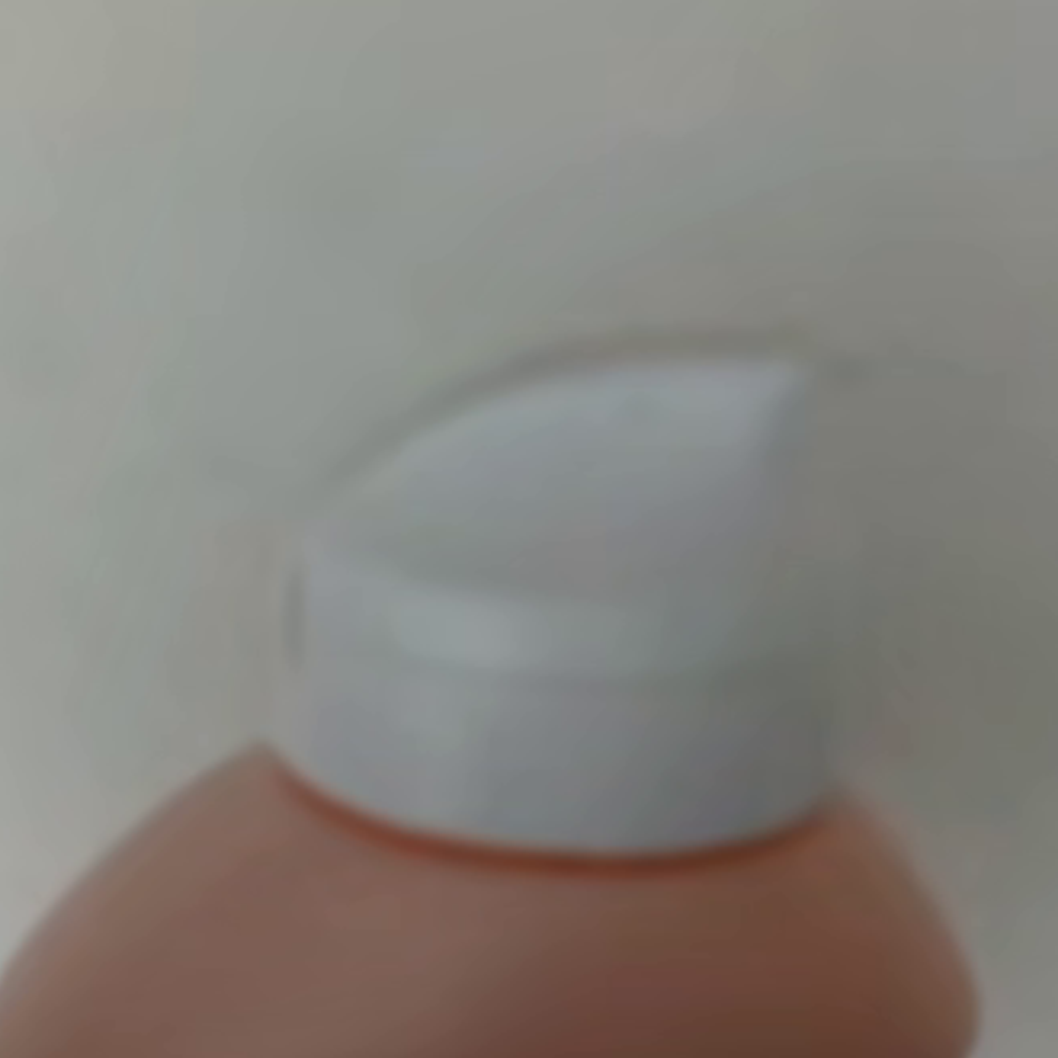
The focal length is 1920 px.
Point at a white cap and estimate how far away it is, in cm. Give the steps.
Position in the image: (562, 626)
Edge pixels: (293, 625), (812, 598)
Span in pixels = √((812 − 293)² + (625 − 598)²) = 520 px
Actual span ≈ 4.2 cm
Depth = focal length × actual span ÷ span in pixels = 1920 × 4.2 ÷ 520 = 15.5 cm
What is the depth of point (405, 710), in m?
0.16
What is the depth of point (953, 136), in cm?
14.5
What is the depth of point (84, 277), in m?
0.15
